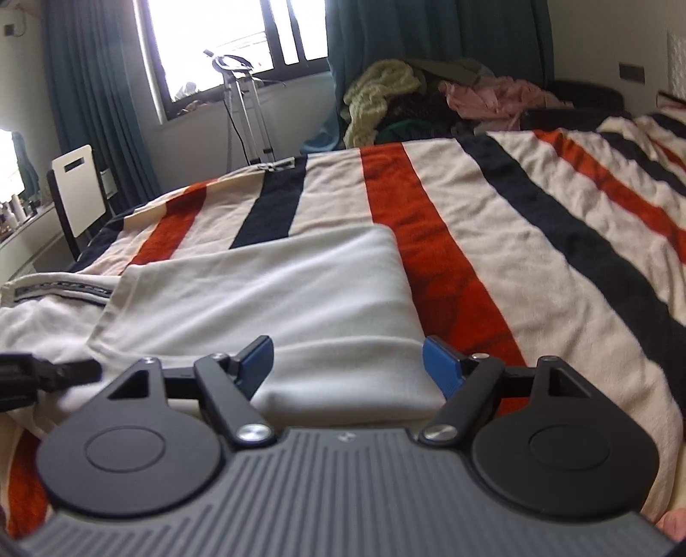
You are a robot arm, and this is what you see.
pixel column 190, row 36 / pixel column 124, row 87 distance (meters): 0.52
pixel column 537, row 84 / pixel column 121, row 266 distance (meters): 2.30
pixel column 492, row 39 / pixel column 151, row 34 distance (meters): 2.12
camera-to-pixel column 537, row 84 distance (meters): 1.56
